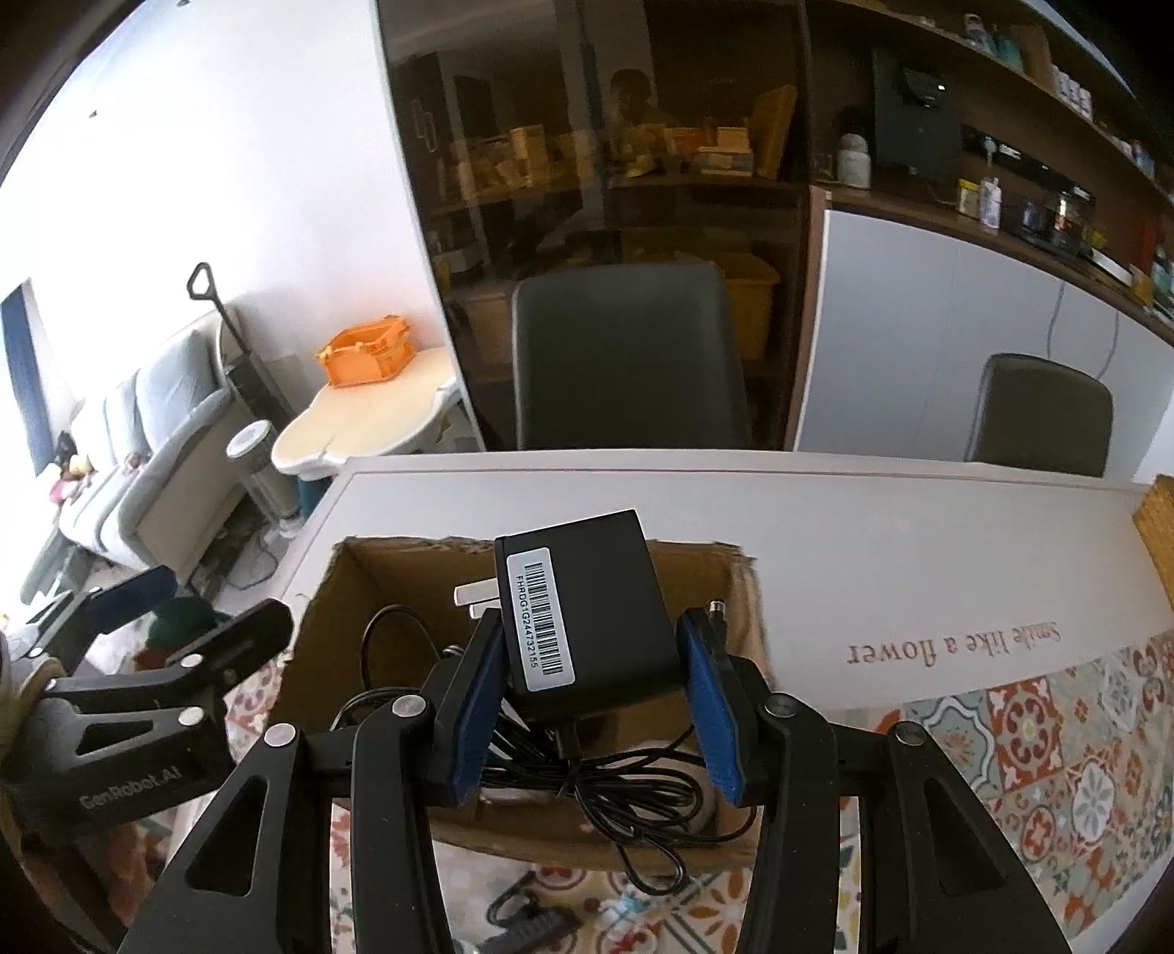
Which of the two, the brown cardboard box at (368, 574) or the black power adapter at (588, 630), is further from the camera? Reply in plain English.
Of the two, the brown cardboard box at (368, 574) and the black power adapter at (588, 630), the farther is the brown cardboard box.
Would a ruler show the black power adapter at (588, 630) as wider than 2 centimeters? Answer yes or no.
Yes
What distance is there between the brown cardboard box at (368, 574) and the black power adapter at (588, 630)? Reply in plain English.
The vector from the brown cardboard box at (368, 574) to the black power adapter at (588, 630) has a length of 0.213 meters.
